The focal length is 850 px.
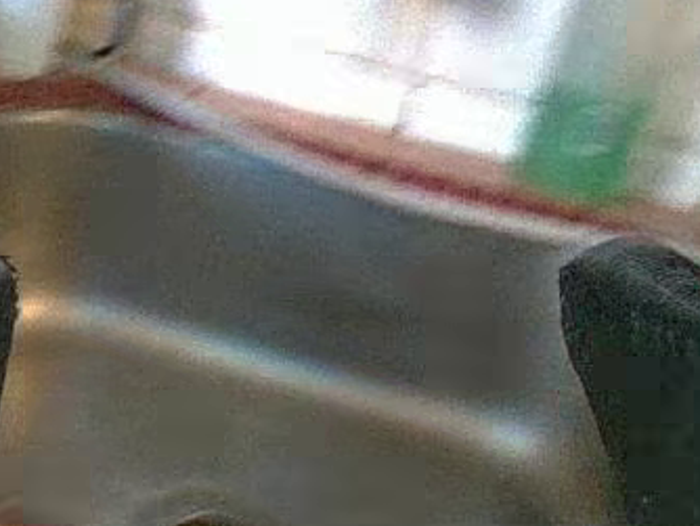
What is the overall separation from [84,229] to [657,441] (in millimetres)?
445

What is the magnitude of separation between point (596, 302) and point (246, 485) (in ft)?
1.24

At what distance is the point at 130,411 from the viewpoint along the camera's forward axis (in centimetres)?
46.8

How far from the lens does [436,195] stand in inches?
18.60

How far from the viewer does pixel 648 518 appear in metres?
0.09

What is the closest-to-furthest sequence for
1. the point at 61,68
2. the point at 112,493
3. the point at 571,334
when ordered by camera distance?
1. the point at 571,334
2. the point at 112,493
3. the point at 61,68

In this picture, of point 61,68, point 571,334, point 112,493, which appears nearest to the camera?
point 571,334

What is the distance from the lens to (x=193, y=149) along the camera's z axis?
474 millimetres

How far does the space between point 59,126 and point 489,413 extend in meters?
0.30

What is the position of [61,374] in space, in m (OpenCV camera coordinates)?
(-0.166, 0.065, 0.474)

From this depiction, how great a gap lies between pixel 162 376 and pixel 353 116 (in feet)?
0.68

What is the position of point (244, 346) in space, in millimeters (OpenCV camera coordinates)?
(-65, 51, 516)

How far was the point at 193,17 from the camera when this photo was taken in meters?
0.54

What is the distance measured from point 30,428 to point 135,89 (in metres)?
0.20

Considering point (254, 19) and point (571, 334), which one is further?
point (254, 19)

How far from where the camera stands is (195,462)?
45.1cm

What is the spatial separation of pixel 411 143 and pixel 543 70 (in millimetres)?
91

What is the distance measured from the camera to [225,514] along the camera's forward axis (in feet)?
1.40

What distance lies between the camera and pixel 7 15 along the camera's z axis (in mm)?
439

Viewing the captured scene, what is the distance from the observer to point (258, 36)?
53.7 cm

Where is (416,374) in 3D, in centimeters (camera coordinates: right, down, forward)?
(3.7, 6.5, 51.2)

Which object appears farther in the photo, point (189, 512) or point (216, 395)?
point (216, 395)
